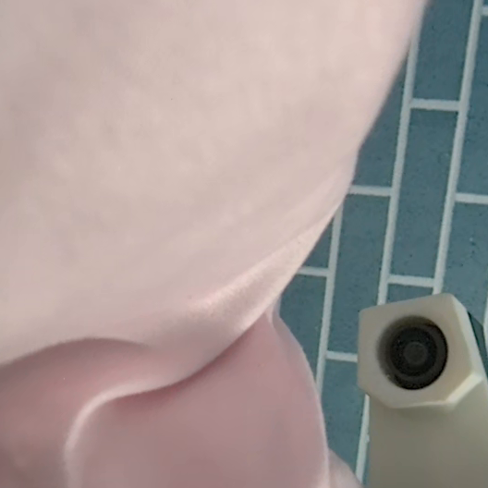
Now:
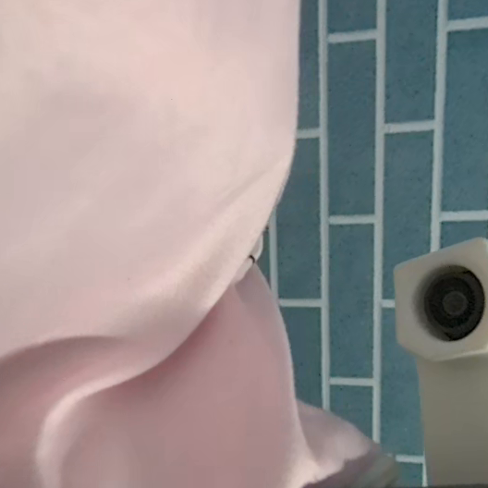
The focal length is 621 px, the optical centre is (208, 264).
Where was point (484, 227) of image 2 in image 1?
[427, 293]
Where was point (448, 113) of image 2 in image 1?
[405, 183]
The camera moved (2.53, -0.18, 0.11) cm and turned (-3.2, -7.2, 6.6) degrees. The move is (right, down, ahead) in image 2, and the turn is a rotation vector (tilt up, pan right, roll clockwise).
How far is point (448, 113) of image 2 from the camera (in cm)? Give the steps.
Match in image 1: (405, 183)
Lens distortion: small, but non-square pixels can throw off triangulation
Depth ~ 44.5 cm
